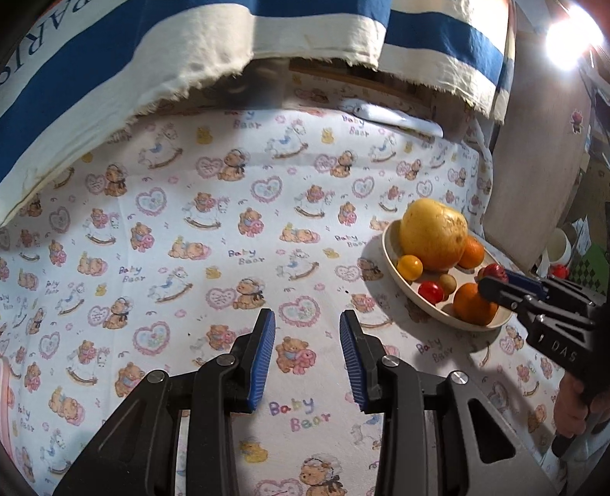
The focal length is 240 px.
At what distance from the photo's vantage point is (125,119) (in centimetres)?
10.9

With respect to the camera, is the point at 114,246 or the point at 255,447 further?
the point at 114,246

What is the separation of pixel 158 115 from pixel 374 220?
30.8cm

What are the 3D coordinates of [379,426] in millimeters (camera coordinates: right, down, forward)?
(52, 122, 123)

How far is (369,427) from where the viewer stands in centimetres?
12.2

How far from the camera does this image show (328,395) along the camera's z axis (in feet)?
0.465

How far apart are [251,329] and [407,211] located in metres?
0.213

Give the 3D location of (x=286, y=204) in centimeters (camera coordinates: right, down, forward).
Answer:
(-2.2, -5.1, 28.0)

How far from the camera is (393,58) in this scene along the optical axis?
23.7 centimetres

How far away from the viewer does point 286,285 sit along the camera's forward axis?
222mm

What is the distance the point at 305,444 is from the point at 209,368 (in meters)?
0.099

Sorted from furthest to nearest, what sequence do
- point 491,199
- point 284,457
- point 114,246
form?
point 491,199
point 114,246
point 284,457

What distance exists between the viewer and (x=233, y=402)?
60mm

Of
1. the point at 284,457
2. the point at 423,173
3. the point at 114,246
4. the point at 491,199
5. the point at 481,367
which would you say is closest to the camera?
the point at 284,457

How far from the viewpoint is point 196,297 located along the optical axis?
0.640 feet

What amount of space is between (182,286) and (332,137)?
0.222 metres

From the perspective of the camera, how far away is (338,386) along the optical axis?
14.7 centimetres

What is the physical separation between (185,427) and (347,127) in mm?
309

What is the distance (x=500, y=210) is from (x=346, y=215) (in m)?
0.358

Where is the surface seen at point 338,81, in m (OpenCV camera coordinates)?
(0.055, -0.280, 0.325)

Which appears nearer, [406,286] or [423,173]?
[406,286]

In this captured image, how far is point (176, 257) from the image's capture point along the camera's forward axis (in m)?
0.230

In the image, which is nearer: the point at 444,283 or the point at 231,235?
the point at 444,283
